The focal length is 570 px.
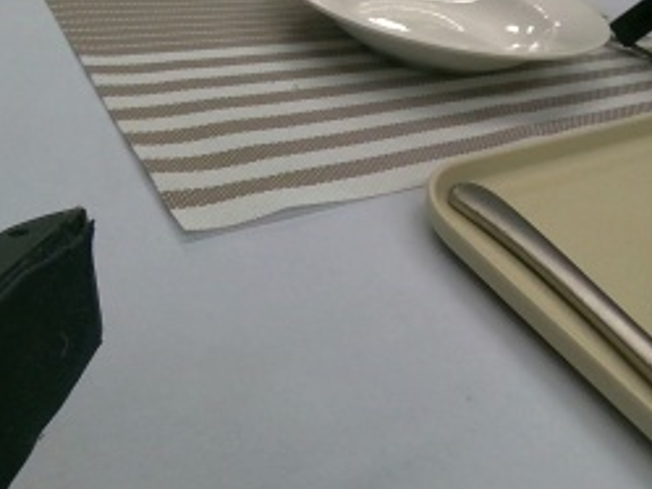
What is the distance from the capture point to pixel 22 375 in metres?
0.069

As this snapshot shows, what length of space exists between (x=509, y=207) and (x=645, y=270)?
0.056 meters

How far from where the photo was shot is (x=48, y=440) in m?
0.137

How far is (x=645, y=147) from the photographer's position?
29.9 centimetres

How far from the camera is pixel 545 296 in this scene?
0.195 meters

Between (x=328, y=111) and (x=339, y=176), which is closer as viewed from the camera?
(x=339, y=176)

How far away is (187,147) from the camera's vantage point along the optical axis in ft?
0.782

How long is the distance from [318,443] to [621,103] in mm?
309

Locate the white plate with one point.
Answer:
[443,3]

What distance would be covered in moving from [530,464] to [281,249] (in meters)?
0.101

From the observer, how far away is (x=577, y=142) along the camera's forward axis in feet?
0.907

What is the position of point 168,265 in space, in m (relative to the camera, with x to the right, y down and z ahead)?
(-0.052, 0.007, 0.187)

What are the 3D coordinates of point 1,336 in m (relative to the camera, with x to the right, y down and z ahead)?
(-0.037, 0.010, 0.064)

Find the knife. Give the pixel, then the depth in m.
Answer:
[603,328], 0.184 m

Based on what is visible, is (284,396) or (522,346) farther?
(522,346)

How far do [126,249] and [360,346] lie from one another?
8.4 centimetres

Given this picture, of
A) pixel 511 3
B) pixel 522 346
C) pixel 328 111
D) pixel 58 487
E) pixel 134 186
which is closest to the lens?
pixel 58 487

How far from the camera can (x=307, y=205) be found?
8.71 inches

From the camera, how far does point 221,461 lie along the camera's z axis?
0.460ft
